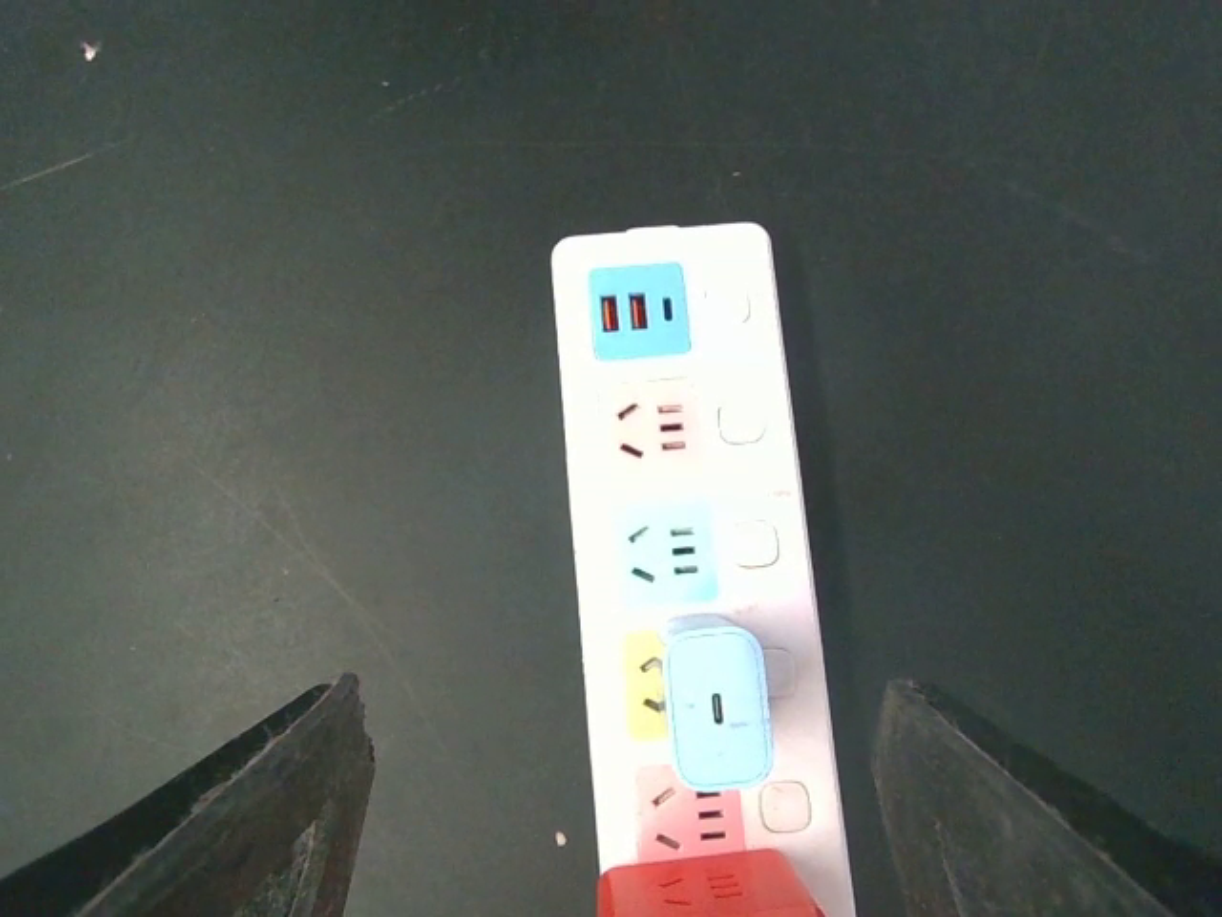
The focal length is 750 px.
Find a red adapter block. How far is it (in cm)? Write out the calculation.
Pixel: (749, 883)
Edges: (598, 883), (800, 883)
Span in the image = 800 − 598 = 202 px
Physical span ≈ 5.9 cm
Depth = focal length × physical span ÷ span in the image = 750 × 5.9 ÷ 202 = 21.9 cm
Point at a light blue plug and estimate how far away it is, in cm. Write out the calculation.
Pixel: (715, 658)
Edges: (666, 707), (767, 697)
Span in the image = √((767 − 666)² + (707 − 697)²) = 101 px
Physical span ≈ 2.7 cm
Depth = focal length × physical span ÷ span in the image = 750 × 2.7 ÷ 101 = 20.0 cm
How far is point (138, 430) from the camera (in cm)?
28.3
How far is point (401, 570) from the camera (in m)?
0.274
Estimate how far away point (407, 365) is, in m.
0.286
